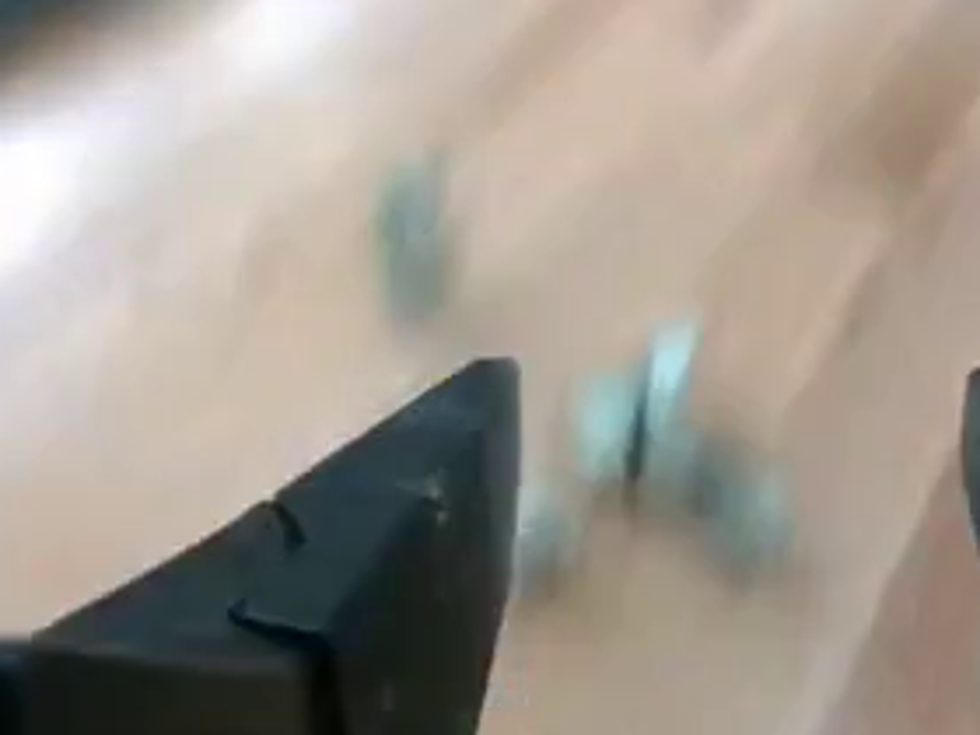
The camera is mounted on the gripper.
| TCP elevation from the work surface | 15.9 cm. |
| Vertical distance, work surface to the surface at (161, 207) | 0.0 cm. |
